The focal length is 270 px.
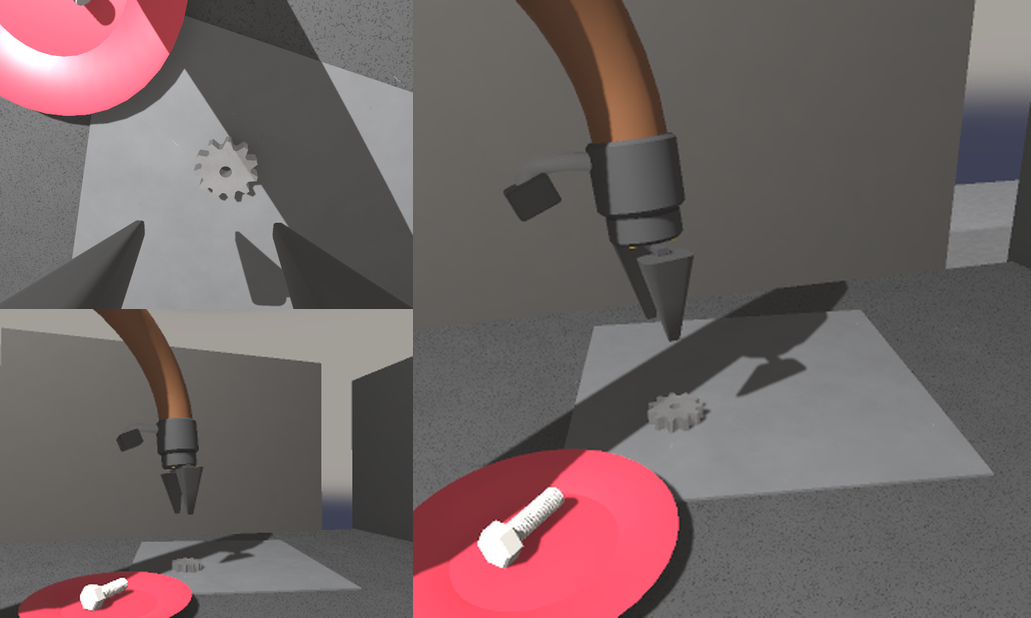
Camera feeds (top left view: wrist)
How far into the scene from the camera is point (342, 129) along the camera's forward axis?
0.656 feet

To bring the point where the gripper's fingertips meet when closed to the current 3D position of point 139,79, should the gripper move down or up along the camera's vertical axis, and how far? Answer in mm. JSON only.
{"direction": "up", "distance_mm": 89}

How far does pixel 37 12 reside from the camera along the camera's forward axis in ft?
0.609

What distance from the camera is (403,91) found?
7.32 inches

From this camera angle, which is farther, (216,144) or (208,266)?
(208,266)

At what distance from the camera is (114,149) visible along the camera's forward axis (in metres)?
0.225

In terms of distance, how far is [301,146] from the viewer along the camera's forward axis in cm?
20.8

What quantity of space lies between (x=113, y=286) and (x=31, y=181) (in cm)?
20.8

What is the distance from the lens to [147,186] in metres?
0.236

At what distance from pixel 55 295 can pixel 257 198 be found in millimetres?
178

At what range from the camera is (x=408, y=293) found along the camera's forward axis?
0.831ft

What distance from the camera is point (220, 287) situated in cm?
27.4

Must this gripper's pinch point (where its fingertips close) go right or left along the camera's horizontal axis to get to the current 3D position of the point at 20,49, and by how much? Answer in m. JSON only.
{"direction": "left", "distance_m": 0.136}

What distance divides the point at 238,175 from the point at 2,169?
0.710 feet

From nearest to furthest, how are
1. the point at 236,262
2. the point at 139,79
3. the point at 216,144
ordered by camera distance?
the point at 139,79
the point at 216,144
the point at 236,262

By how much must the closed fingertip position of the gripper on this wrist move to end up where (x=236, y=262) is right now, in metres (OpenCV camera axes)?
(0.028, 0.068, 0.127)

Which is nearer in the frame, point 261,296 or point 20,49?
point 20,49

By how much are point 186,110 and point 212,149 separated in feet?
0.117

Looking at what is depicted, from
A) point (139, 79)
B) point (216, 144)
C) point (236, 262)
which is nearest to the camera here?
point (139, 79)

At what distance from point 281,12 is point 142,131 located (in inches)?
5.21

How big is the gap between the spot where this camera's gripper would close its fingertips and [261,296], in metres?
0.186

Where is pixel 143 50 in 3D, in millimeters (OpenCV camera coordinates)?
(-42, -71, 181)

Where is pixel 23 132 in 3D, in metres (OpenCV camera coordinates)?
(-0.158, -0.019, 0.230)

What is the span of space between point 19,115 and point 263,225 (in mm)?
229

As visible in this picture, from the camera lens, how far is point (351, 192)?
219mm

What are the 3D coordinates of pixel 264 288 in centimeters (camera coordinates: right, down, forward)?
(5.8, 13.5, 26.8)
